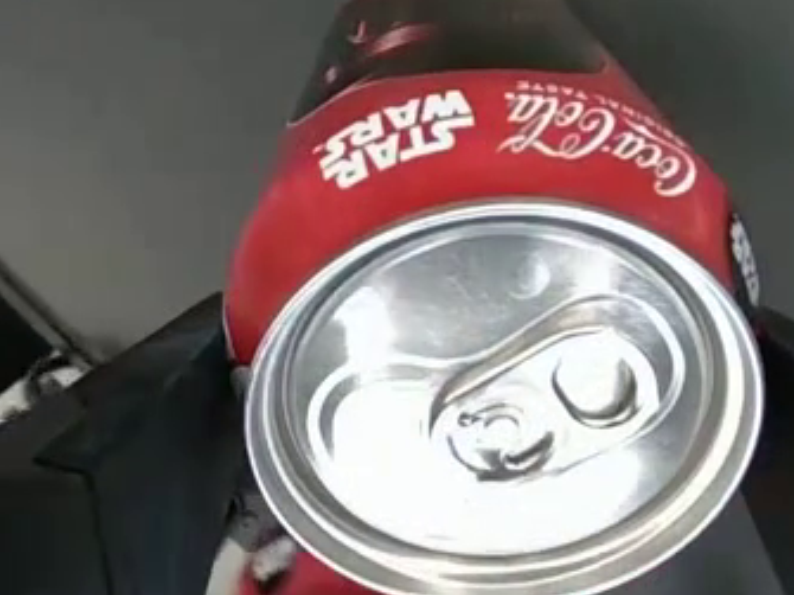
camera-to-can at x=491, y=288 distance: 9 centimetres.
